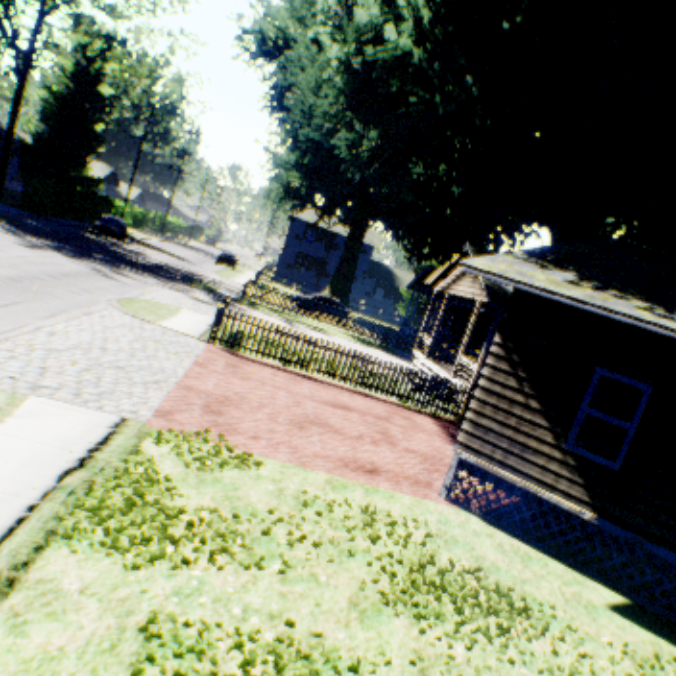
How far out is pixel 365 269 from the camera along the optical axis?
76.5 metres

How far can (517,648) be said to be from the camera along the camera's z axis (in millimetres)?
6962

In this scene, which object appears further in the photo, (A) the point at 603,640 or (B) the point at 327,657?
(A) the point at 603,640

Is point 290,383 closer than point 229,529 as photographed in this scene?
No

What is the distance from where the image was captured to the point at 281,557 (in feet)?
24.9

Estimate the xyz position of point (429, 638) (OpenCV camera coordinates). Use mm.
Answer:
(1062, 3467, 6687)

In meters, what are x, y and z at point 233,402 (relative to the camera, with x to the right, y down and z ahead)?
(-2.28, 1.54, 14.44)

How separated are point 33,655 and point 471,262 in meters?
8.71

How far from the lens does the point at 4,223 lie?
36658mm

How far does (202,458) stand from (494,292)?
15408 mm

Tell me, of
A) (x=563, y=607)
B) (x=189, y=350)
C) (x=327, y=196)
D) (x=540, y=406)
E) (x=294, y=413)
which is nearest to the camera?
(x=563, y=607)

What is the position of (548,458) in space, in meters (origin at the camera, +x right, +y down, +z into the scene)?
(3.93, 2.24, 10.80)

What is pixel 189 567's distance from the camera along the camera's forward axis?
22.2 feet

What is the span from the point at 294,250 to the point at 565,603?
68.8 metres

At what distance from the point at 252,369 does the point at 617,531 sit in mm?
11919

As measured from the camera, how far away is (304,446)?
12696 millimetres

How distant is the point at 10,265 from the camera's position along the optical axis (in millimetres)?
23298

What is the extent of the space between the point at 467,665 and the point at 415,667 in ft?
2.30

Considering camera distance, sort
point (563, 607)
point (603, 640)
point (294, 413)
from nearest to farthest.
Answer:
point (603, 640)
point (563, 607)
point (294, 413)

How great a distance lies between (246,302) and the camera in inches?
1549

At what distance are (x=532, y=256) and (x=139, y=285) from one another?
21.6 m

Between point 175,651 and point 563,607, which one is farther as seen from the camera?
point 563,607

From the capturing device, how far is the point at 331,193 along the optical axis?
58450 mm
